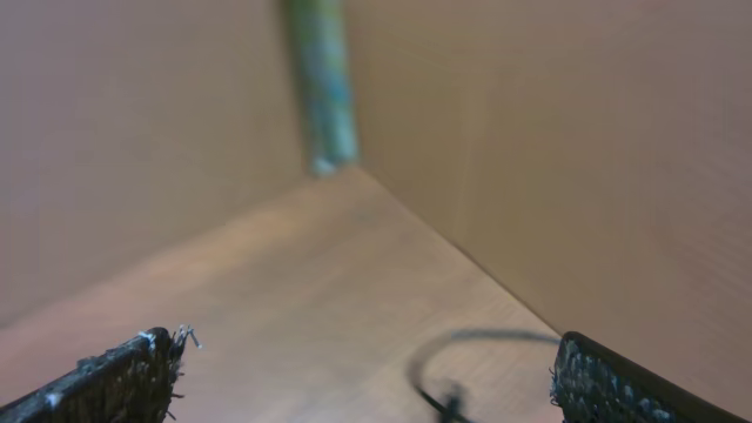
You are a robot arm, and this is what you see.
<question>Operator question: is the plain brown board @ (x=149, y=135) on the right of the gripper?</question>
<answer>no</answer>
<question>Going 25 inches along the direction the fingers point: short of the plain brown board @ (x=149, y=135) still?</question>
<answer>no</answer>
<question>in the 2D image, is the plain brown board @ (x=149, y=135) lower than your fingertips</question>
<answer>no</answer>
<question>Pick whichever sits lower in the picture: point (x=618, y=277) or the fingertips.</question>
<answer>the fingertips</answer>
